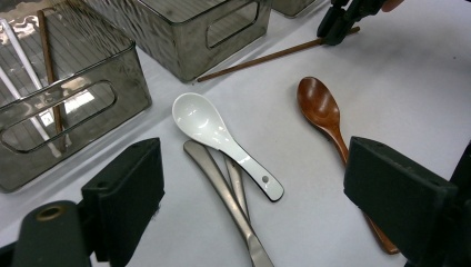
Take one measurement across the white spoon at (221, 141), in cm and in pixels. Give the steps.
Actual span ≈ 13.5 cm
Edge pixels: (177, 97), (278, 198)
Apparent span = sqrt((278 - 177)^2 + (198 - 97)^2) = 143 px
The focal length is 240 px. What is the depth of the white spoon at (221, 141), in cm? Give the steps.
Distance from the camera = focal length * actual span / apparent span = 240 * 13.5 / 143 = 22.7 cm
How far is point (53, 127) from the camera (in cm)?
23.5
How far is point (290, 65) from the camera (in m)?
0.307
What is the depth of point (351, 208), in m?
0.211
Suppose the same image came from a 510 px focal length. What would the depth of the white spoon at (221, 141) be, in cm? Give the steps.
Distance from the camera = focal length * actual span / apparent span = 510 * 13.5 / 143 = 48.1 cm
